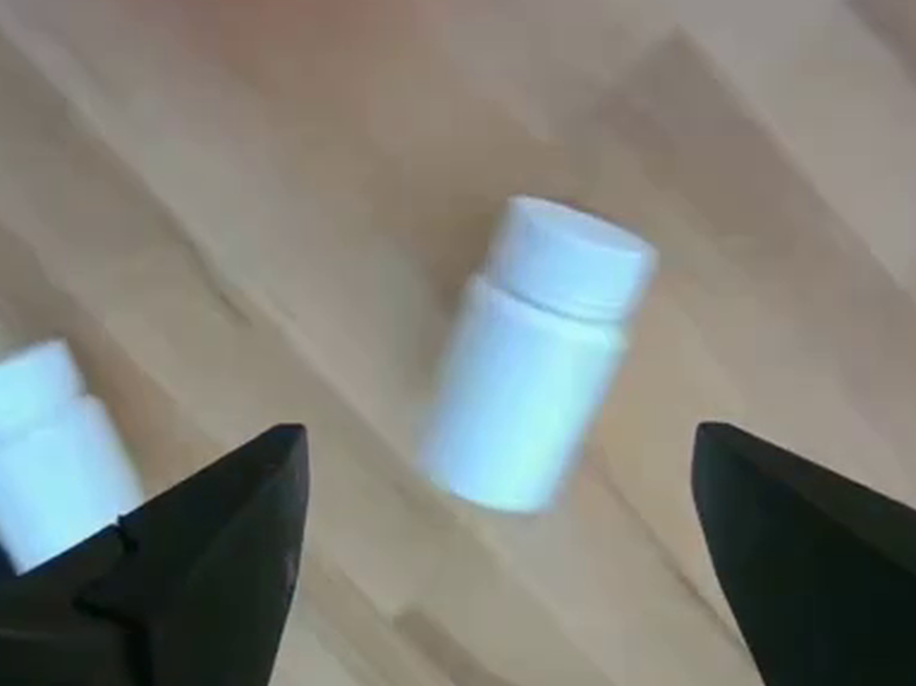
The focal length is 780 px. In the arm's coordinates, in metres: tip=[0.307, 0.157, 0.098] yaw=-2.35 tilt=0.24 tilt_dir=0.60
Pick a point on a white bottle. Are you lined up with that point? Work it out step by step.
White bottle: at (536, 345)
Spot straight below the gripper: (567, 320)
Offset right in the picture ~ -0.007 m
Offset up in the picture ~ -0.006 m
Picture right, in the arm's axes = (cos(yaw), sin(yaw)) = (cos(-2.35), sin(-2.35)) = (-0.703, -0.711)
Picture up, in the arm's axes = (-sin(yaw), cos(yaw)) = (0.711, -0.703)
Move = offset right * picture right + offset up * picture up = -0.007 * (-0.703, -0.711) + (-0.006) * (0.711, -0.703) = (0.001, 0.009) m
New position = tip + move = (0.307, 0.157) + (0.001, 0.009) = (0.308, 0.166) m
Distance to move = sqrt(0.001**2 + 0.009**2) = 0.009 m
Lined up (within 0.02 m)? 0.009 < 0.02, so yes
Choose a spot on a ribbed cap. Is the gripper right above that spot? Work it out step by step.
Ribbed cap: at (575, 264)
Spot straight below the gripper: (567, 320)
Offset right in the picture ~ 0.001 m
Offset up in the picture ~ 0.013 m
Picture right, in the arm's axes = (cos(yaw), sin(yaw)) = (cos(-2.35), sin(-2.35)) = (-0.703, -0.711)
Picture up, in the arm's axes = (-sin(yaw), cos(yaw)) = (0.711, -0.703)
Move = offset right * picture right + offset up * picture up = 0.001 * (-0.703, -0.711) + 0.013 * (0.711, -0.703) = (0.009, -0.010) m
New position = tip + move = (0.307, 0.157) + (0.009, -0.010) = (0.316, 0.147) m
Distance to move = sqrt(0.009**2 + (-0.010)**2) = 0.013 m
Lined up (within 0.02 m)? 0.013 < 0.02, so yes
